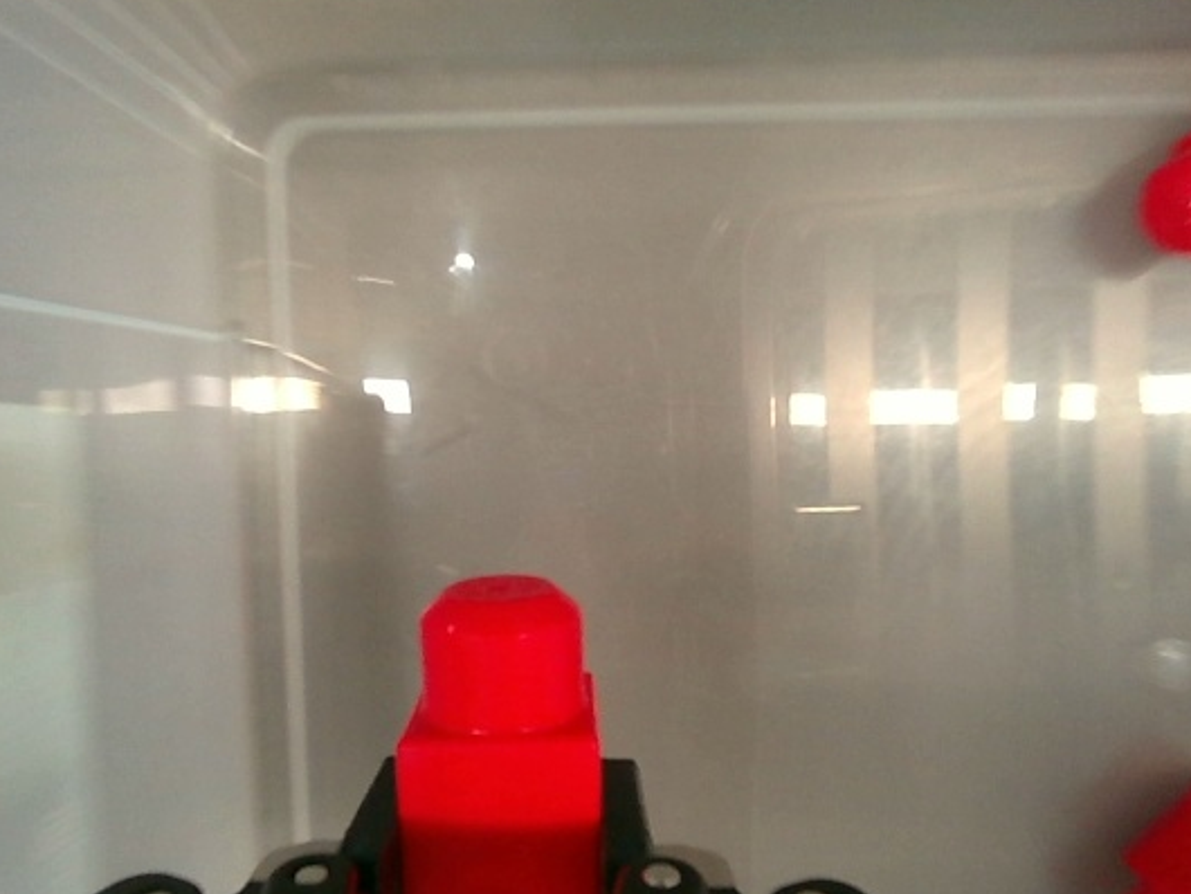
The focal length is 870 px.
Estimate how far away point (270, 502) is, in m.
0.24
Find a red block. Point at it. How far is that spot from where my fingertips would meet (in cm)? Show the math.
Where the fingertips would meet: pixel (507, 844), depth ≈ 16.4 cm
Red block: pixel (497, 787), depth ≈ 13.1 cm
Ahead = object depth - fingertip depth = 13.1 - 16.4 = -3.3 cm
Right of the fingertips ≈ 0.1 cm
Down from the fingertips ≈ -2.1 cm
Total distance = sqrt(ahead^2 + right^2 + down^2) = sqrt((-3.3)^2 + 0.1^2 + (-2.1)^2) = 3.9 cm
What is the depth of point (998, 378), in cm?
23.4
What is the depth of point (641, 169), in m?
0.23
